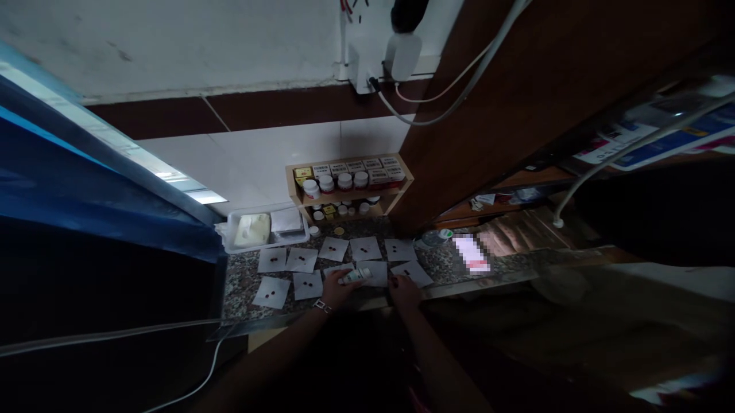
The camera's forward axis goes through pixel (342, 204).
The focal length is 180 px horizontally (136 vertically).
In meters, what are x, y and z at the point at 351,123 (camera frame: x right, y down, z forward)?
(0.019, -0.220, 0.372)

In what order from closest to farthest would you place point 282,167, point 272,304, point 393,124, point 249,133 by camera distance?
point 249,133
point 393,124
point 282,167
point 272,304

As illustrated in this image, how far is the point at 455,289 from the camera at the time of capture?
578 mm

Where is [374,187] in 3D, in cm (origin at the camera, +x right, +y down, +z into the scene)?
(8.5, -6.2, 47.9)

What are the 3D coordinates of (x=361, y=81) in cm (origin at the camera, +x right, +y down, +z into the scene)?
(2.6, -21.3, 23.6)

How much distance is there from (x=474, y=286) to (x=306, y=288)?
545 mm

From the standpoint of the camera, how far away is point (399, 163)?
45.4 cm

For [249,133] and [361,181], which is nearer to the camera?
[249,133]

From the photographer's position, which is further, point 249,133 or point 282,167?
point 282,167

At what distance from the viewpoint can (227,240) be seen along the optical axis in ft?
1.980

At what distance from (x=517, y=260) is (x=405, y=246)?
38.1 centimetres

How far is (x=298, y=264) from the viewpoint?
605mm

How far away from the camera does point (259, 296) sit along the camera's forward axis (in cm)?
55.6

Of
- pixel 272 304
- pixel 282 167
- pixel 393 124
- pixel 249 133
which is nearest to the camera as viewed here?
pixel 249 133

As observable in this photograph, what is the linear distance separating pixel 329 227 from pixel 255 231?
0.250 meters

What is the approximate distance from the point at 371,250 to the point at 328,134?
0.488 meters

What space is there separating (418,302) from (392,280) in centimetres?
9.9

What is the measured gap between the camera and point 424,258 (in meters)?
0.611

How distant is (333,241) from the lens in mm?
642

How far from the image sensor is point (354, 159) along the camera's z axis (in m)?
0.465

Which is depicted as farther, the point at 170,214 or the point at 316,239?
the point at 316,239

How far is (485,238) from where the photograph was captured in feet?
2.071

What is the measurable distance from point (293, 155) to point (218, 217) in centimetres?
47.0
